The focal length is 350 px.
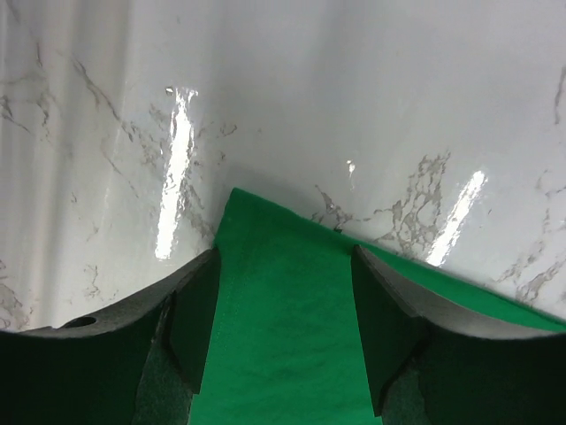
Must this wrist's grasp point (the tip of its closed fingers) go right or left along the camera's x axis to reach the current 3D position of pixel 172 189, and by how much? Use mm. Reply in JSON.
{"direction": "left", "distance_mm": 46}

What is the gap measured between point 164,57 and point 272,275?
0.102 metres

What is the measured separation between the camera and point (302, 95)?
132mm

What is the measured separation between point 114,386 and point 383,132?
0.122 m

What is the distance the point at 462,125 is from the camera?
0.139m

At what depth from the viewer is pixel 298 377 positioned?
0.631 feet

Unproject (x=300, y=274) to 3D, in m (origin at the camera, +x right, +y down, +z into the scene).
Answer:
(0.006, 0.028, 0.165)

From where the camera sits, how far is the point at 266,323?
0.176 metres

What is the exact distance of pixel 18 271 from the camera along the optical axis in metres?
0.157

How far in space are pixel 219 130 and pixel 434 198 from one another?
96mm

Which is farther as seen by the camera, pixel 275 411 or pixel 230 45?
pixel 275 411

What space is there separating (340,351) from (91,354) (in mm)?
154

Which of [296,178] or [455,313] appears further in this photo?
[296,178]

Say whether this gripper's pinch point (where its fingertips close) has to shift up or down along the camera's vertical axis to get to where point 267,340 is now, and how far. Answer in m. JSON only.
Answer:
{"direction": "down", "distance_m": 0.047}

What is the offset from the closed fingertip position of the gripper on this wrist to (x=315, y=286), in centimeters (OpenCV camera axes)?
(1.5, 1.6, 1.9)

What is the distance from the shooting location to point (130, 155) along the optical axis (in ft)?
0.452

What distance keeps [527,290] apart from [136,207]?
0.637 feet

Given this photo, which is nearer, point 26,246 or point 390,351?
point 390,351

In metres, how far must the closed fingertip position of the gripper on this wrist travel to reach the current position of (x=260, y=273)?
0.020

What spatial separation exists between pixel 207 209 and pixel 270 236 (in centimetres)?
3.0

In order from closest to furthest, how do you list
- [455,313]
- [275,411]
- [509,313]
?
[455,313] < [509,313] < [275,411]

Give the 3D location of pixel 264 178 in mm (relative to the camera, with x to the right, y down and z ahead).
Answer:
(-10, -15, 145)

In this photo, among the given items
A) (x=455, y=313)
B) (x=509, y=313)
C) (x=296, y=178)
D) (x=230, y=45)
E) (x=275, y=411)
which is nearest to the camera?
(x=455, y=313)

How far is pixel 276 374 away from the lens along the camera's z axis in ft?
0.626

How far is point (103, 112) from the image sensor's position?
13.1cm

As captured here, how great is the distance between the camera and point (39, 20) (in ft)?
0.385

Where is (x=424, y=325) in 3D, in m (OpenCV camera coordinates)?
(0.029, 0.023, 0.072)
